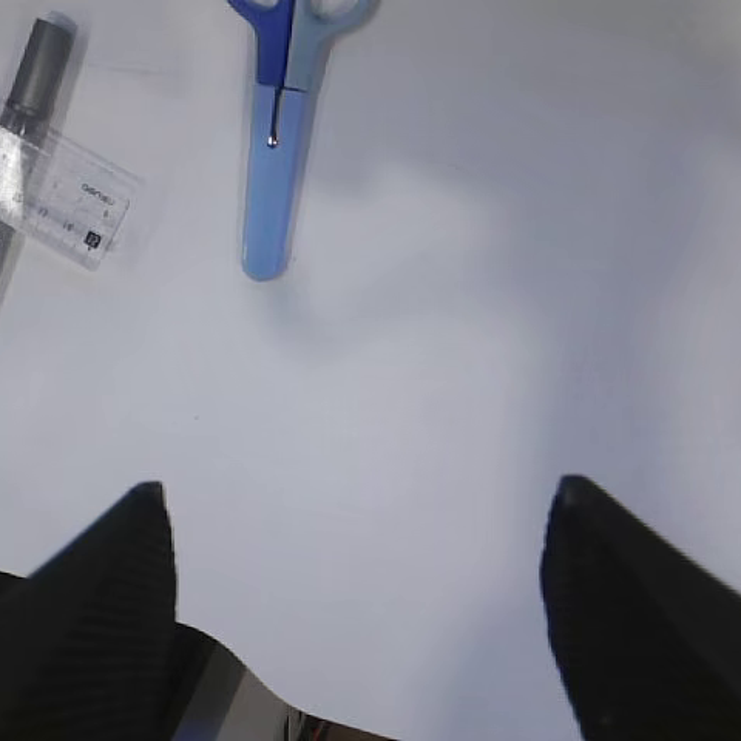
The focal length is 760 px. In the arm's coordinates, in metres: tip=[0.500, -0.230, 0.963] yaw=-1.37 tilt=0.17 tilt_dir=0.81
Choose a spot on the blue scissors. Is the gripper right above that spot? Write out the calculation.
Blue scissors: at (280, 125)
Going straight down, the gripper lands at: (391, 282)
Error right in the picture ≈ -0.041 m
Error up in the picture ≈ 0.056 m
Picture right, in the arm's axes = (cos(yaw), sin(yaw)) = (cos(-1.37), sin(-1.37)) = (0.199, -0.980)
Picture up, in the arm's axes = (-sin(yaw), cos(yaw)) = (0.980, 0.199)
Move = error right · picture right + error up · picture up = -0.041 · (0.199, -0.980) + 0.056 · (0.980, 0.199) = (0.047, 0.051) m
Goal = tip + move = (0.500, -0.230) + (0.047, 0.051) = (0.547, -0.179) m
Distance to move = √(0.047² + 0.051²) = 0.069 m
Lined up (within 0.02 m)? 0.069 ≥ 0.02, so no
